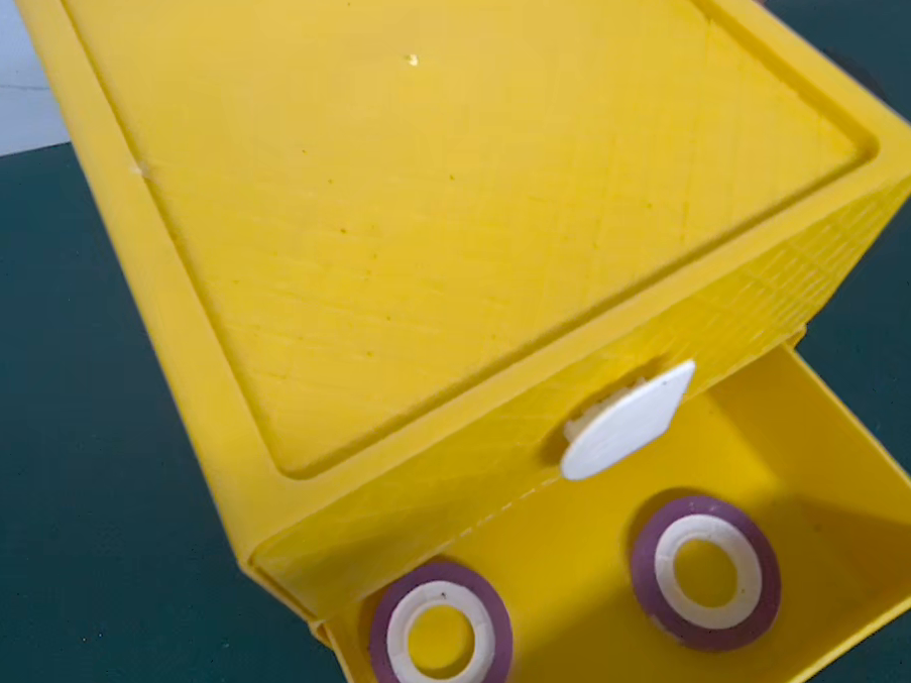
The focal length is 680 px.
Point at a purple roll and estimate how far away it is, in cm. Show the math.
Location: (719, 630)
Edges: (661, 627), (754, 524)
Size in pixels = sqrt((754 - 661)^2 + (627 - 524)^2) = 139 px
Actual size: about 5.2 cm
Distance from the camera = focal length * actual size / size in pixels = 680 * 5.2 / 139 = 25.4 cm
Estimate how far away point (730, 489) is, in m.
0.268
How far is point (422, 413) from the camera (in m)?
0.140
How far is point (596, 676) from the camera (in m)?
0.242
